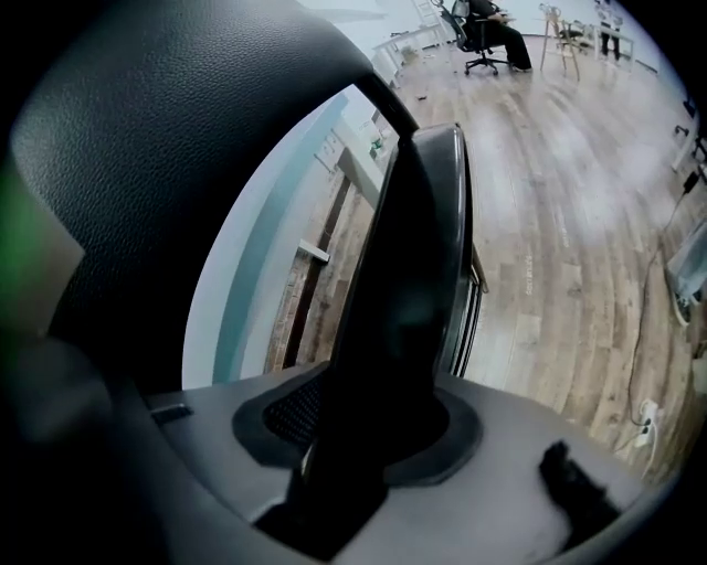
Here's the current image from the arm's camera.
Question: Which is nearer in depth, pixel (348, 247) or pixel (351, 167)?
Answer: pixel (351, 167)

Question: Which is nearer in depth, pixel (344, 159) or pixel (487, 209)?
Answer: pixel (344, 159)

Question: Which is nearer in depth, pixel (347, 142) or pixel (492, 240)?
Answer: pixel (347, 142)

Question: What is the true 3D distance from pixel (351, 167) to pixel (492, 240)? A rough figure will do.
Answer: approx. 72 centimetres

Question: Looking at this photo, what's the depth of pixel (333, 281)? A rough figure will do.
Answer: approx. 106 centimetres

